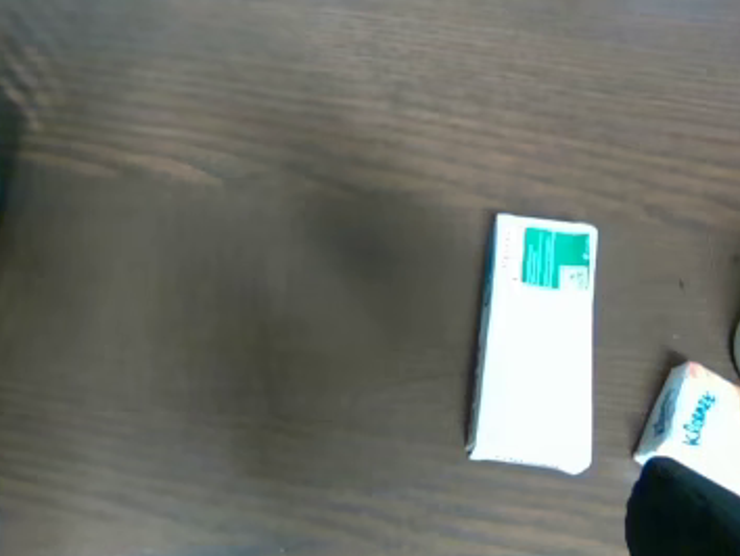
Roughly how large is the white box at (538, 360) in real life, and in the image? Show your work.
Physical span ≈ 12.2 cm
Endpoints: (527, 464), (555, 223)
Span in pixels = sqrt((555 - 527)^2 + (464 - 223)^2) = 243 px
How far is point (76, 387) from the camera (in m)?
0.33
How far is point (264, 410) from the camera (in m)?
0.33
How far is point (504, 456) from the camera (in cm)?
30.4
